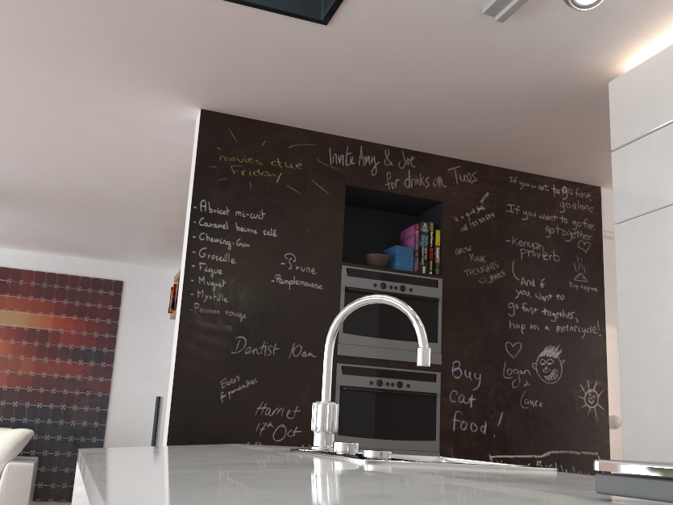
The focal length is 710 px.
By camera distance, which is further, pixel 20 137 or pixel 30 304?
pixel 30 304

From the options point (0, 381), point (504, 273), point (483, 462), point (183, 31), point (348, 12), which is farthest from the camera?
point (0, 381)

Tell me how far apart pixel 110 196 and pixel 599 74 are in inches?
134

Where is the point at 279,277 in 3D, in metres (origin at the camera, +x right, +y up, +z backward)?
(-0.29, -0.13, -3.56)

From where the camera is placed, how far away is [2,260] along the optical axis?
6.82 meters

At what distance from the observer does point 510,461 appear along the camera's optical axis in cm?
380

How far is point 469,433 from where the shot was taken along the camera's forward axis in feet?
12.3

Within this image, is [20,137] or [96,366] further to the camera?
[96,366]

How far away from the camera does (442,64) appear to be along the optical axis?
10.1 feet

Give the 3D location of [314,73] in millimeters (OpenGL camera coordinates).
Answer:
(-98, 797, -3202)

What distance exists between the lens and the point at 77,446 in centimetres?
670

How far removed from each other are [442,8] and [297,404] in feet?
6.26

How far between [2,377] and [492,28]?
5.70 m

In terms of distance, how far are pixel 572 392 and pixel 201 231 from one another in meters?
2.24

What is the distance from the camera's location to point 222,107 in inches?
141

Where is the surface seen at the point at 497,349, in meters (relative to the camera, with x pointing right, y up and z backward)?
(0.88, -0.53, -3.92)

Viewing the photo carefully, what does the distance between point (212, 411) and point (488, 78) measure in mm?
1959

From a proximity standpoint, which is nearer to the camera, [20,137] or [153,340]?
[20,137]

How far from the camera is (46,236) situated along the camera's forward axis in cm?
632

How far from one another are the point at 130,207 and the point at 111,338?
218cm

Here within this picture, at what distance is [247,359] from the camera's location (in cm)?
342

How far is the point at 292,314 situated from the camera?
3544mm

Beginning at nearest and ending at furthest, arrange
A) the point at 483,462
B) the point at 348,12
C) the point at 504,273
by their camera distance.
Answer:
the point at 483,462, the point at 348,12, the point at 504,273
